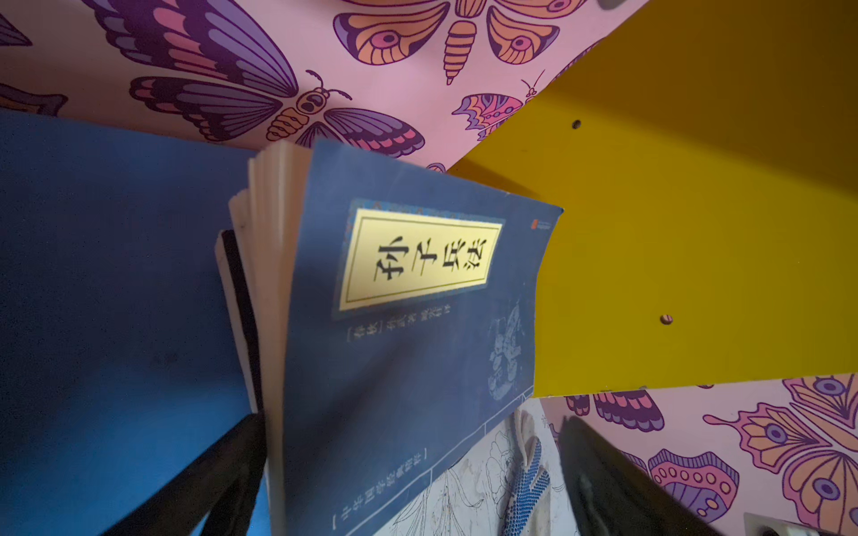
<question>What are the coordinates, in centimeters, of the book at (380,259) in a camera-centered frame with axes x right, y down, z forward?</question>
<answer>(-1.0, -0.1, 9.7)</answer>
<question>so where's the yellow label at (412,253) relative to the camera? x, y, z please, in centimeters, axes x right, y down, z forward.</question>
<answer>(0.0, -0.3, 10.8)</answer>
